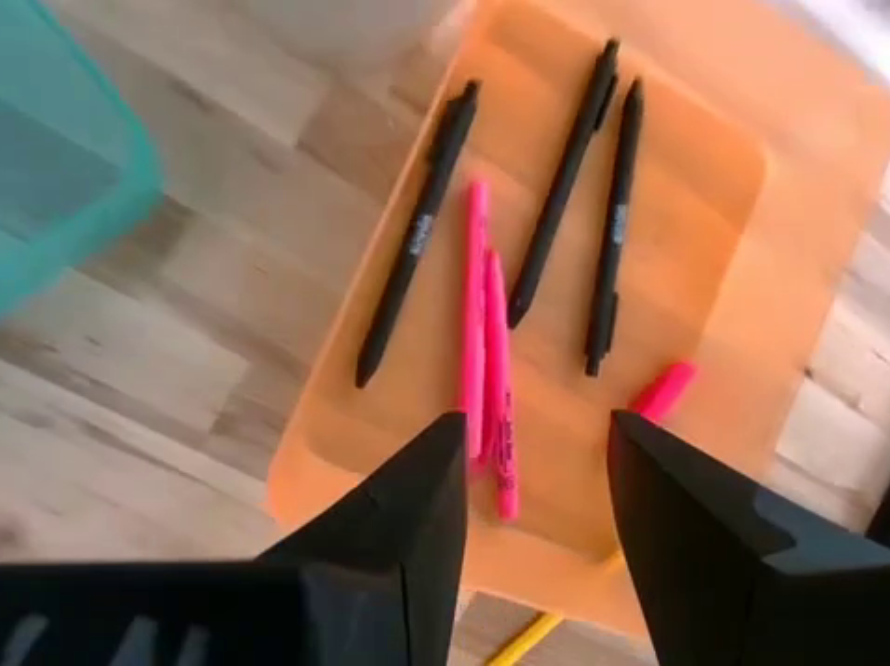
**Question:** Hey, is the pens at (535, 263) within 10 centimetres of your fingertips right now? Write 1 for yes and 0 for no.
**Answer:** 0

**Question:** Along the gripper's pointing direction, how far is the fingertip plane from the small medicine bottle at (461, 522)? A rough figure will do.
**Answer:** Not in frame

